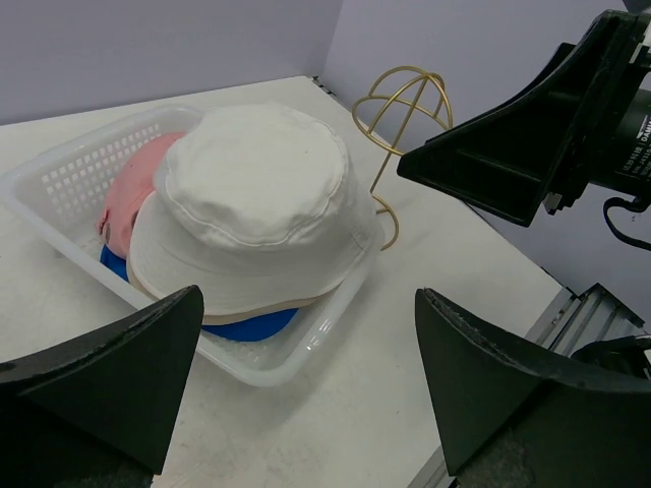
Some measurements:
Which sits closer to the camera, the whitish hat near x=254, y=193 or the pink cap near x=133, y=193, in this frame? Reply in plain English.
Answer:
The whitish hat.
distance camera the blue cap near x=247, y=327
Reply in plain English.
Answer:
44 centimeters from the camera.
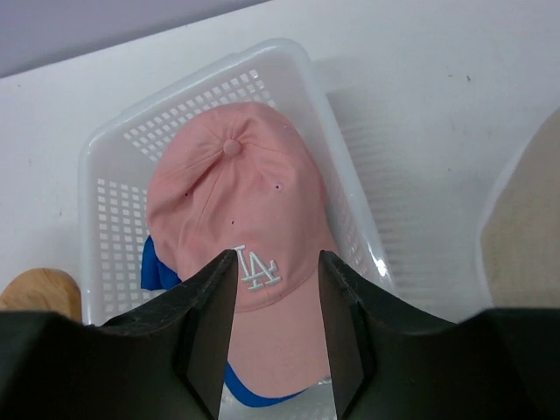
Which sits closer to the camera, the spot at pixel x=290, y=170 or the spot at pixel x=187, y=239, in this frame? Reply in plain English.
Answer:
The spot at pixel x=290, y=170.
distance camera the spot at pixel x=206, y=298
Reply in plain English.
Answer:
9 centimeters from the camera.
